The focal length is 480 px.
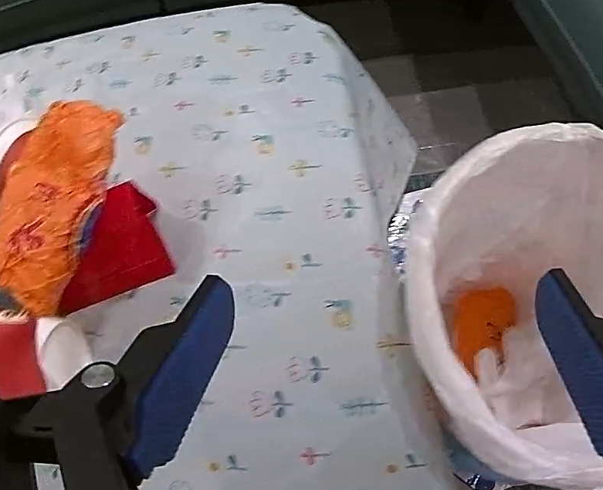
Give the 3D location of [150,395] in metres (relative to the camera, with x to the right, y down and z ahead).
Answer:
(-0.029, 0.029, 0.083)

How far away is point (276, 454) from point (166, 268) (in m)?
0.132

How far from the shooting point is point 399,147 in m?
0.525

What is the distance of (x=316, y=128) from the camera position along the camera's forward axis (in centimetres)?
34.5

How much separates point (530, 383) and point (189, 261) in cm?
30.7

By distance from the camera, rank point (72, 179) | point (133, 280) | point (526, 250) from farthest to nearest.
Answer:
1. point (526, 250)
2. point (133, 280)
3. point (72, 179)

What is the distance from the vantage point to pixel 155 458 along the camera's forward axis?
0.080 metres

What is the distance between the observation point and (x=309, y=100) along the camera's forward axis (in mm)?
357

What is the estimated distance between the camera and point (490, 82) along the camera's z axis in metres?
0.923

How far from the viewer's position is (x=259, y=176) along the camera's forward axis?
13.02 inches

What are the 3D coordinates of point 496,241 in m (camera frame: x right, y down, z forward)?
(0.175, 0.001, 0.406)

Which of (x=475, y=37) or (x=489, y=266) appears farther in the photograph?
(x=475, y=37)

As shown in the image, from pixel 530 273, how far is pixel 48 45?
21.72 inches

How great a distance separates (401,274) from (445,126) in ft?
2.202

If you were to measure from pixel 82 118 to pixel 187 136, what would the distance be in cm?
9.5

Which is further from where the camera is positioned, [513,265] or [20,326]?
[513,265]

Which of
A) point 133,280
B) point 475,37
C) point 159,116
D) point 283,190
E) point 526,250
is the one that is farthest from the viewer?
point 475,37

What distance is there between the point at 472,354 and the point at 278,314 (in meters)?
0.241

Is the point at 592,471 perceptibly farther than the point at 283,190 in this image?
No

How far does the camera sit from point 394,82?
935 millimetres

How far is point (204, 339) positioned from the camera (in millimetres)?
109

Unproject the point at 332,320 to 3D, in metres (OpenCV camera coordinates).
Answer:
(0.017, 0.045, 0.281)

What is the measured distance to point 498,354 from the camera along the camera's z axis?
0.432 metres
